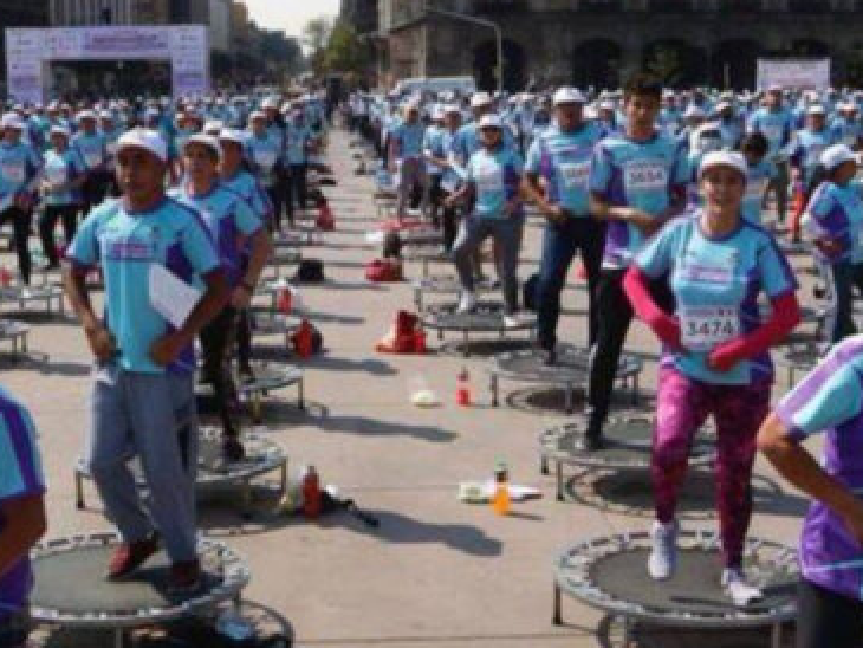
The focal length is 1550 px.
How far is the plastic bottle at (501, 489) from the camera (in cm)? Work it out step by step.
Endpoints: (501, 463), (501, 515)
Actual span ≈ 31.3 cm
Span in pixels = 515 - 463 = 52 px
Depth = focal length × actual span / span in pixels = 1550 × 31.3 / 52 = 933.0 cm
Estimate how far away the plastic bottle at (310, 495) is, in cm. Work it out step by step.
Endpoints: (310, 464), (312, 519)
Actual span ≈ 31.9 cm
Span in pixels = √((312 - 310)² + (519 - 464)²) = 55 px
Depth = focal length × actual span / span in pixels = 1550 × 31.9 / 55 = 899.0 cm
